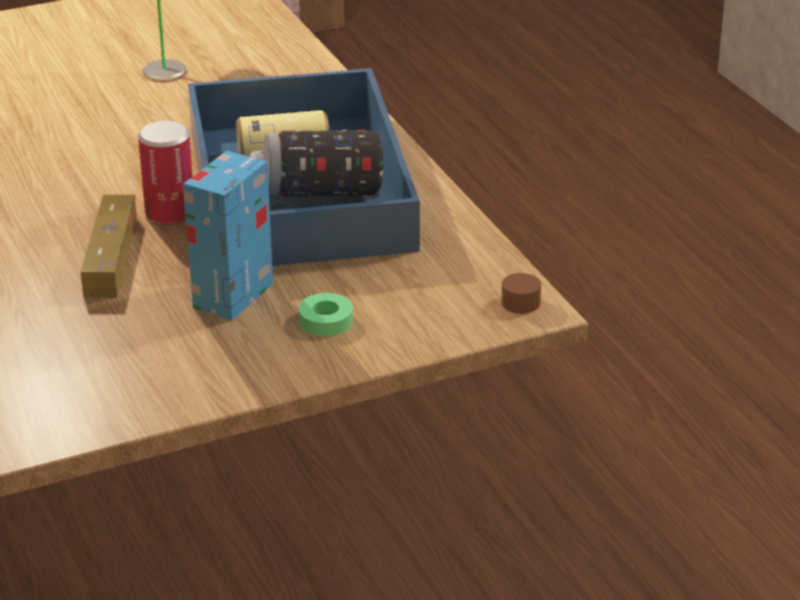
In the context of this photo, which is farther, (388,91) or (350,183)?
(388,91)

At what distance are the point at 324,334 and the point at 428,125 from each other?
2.23 meters

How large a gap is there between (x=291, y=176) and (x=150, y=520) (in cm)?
104.9

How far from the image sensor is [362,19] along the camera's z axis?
490.8 centimetres

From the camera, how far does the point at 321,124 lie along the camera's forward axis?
100.66 inches

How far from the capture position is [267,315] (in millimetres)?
2279

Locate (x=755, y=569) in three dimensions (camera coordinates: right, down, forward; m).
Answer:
(0.584, 0.443, 3.102)

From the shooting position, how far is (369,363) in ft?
7.20

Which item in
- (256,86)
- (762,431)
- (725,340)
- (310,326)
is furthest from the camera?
(725,340)

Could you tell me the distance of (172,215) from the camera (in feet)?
8.03

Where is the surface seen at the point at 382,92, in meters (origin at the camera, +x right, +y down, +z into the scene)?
(-0.042, -0.501, 4.557)

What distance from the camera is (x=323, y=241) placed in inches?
93.16

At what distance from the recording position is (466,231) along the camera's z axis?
2.44 metres

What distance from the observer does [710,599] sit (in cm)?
304.2

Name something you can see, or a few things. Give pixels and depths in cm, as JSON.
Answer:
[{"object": "box", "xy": [228, 234], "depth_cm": 220.6}, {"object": "can", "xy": [164, 170], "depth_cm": 241.0}]

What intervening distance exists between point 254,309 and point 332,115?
1.621 feet

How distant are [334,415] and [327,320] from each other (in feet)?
4.08

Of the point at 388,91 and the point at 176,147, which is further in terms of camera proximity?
the point at 388,91
